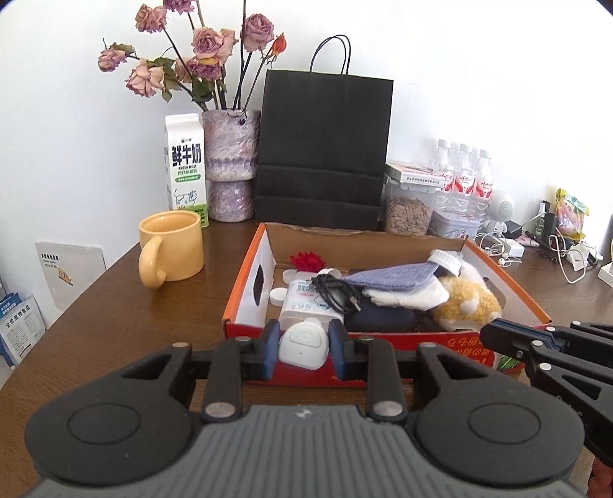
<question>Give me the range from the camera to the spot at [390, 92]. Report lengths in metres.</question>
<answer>0.47 m</answer>
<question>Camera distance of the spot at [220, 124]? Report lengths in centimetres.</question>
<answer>50 cm</answer>
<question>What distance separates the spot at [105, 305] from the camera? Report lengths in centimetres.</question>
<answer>31 cm</answer>
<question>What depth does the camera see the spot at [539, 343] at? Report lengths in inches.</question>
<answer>5 in</answer>
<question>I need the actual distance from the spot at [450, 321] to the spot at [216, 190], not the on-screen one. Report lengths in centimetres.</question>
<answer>51 cm</answer>
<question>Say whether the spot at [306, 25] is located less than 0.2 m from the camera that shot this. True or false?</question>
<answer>false</answer>
